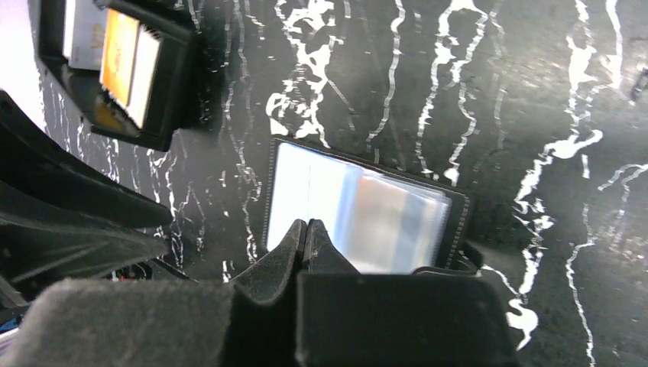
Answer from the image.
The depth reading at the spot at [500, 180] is 183 millimetres.
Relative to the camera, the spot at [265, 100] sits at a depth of 274 millimetres.
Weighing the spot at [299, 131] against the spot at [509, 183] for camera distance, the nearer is the spot at [509, 183].
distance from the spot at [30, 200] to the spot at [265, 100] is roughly 167 millimetres
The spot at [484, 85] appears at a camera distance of 180 millimetres.
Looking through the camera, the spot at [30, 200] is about 167 millimetres away.
